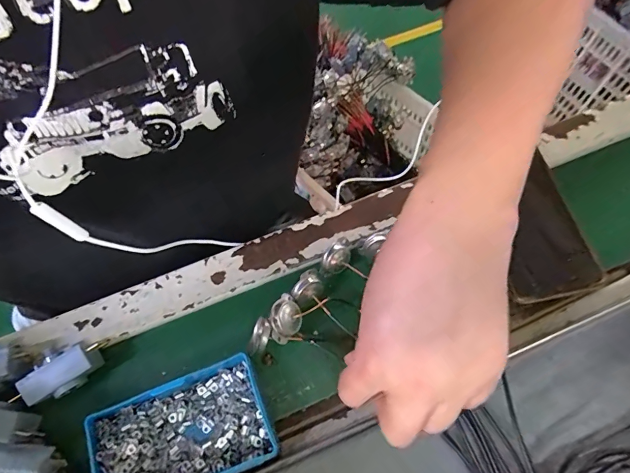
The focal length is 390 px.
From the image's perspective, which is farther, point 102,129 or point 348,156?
point 348,156

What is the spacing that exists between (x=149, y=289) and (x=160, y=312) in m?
0.02

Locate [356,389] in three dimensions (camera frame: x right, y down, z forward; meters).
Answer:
(0.023, 0.083, 0.210)

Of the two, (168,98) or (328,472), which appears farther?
(328,472)

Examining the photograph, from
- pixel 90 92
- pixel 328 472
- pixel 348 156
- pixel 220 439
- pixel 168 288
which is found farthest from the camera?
pixel 348 156

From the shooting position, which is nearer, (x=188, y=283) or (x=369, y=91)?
(x=188, y=283)

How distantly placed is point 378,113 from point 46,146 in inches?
33.42

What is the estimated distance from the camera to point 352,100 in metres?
0.89

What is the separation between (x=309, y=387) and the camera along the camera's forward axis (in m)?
0.29

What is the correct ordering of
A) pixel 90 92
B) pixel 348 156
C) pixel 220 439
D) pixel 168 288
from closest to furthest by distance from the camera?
pixel 90 92 → pixel 220 439 → pixel 168 288 → pixel 348 156

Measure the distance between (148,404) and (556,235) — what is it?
33.2cm

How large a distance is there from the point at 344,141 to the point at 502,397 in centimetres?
71.8

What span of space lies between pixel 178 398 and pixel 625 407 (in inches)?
11.62

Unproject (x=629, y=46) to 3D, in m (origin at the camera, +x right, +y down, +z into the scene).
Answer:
(0.600, -0.363, 0.776)

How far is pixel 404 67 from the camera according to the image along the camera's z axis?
90.9 cm

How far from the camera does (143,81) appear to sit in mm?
202

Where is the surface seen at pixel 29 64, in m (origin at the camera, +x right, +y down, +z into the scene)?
(-0.124, -0.074, 0.171)

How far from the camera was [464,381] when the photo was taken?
19.2 cm

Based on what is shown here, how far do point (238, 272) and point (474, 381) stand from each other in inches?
7.74

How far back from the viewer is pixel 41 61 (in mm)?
173

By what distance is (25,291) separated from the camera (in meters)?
0.33

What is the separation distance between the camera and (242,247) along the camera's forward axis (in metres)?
0.34

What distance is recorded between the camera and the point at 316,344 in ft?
0.95
